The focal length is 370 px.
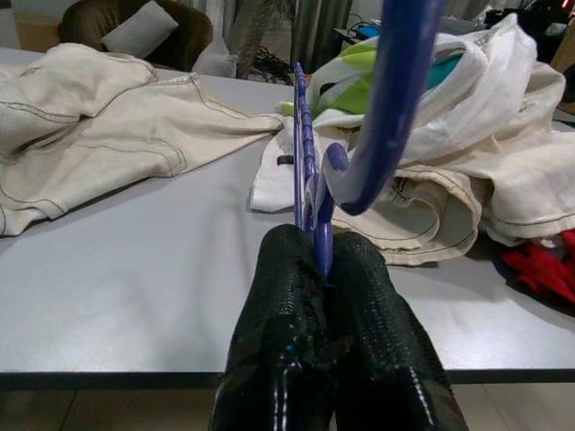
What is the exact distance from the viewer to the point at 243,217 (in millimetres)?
337

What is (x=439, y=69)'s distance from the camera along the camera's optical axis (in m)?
0.329

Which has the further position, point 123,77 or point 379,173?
point 123,77

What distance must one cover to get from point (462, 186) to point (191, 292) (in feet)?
0.752

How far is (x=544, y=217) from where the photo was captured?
0.306 meters

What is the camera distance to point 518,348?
0.261m

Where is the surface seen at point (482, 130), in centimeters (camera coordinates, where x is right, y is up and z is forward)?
(17.4, 7.5, 32.3)

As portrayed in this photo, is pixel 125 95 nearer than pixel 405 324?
No

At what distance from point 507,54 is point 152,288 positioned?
14.36 inches

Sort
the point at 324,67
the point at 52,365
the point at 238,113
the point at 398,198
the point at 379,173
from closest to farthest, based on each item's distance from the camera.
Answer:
the point at 379,173 → the point at 52,365 → the point at 398,198 → the point at 324,67 → the point at 238,113

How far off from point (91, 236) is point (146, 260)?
0.053 metres

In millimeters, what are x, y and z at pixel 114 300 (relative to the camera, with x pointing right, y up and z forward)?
(-112, -56, 236)

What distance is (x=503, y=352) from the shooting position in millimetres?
256

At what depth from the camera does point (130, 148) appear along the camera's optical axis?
380 millimetres

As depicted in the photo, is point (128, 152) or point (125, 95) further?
point (125, 95)

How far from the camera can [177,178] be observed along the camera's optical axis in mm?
381

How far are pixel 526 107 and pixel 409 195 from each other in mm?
194

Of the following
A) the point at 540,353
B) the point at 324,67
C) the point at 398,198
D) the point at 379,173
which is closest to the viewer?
the point at 379,173

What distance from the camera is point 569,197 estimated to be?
34.3 cm

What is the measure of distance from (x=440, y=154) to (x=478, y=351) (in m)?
0.161

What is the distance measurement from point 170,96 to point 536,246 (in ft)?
1.686

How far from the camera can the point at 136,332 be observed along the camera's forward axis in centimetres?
22.0

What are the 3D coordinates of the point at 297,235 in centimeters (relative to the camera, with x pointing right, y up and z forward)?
(0.2, -0.5, 8.4)
